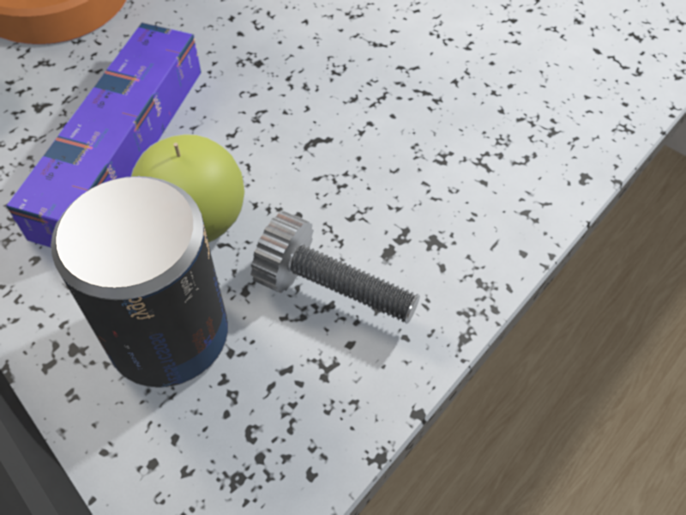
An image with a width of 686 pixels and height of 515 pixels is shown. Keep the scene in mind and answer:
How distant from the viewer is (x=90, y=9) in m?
0.587

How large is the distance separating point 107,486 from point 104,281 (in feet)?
0.419

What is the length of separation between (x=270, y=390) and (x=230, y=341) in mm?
42

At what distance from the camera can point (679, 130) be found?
4.958 feet

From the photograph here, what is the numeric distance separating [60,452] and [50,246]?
5.61 inches

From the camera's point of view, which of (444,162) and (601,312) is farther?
(601,312)

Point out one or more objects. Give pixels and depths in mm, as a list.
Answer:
- can [143,279]: 344 mm

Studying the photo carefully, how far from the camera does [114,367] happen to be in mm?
439

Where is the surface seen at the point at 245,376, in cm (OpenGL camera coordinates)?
(-5.8, -7.1, -43.6)

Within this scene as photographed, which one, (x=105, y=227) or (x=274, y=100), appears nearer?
(x=105, y=227)

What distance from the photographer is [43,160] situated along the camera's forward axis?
47.8 cm

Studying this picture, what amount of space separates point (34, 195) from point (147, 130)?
9.3cm

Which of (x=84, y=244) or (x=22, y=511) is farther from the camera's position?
(x=22, y=511)

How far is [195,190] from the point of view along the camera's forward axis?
1.438 ft

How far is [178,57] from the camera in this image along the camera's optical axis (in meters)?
0.534

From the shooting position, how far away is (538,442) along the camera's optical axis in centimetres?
119.4

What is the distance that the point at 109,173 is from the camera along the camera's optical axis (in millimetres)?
483

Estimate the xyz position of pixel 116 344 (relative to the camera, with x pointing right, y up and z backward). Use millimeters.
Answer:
(-119, -46, -386)
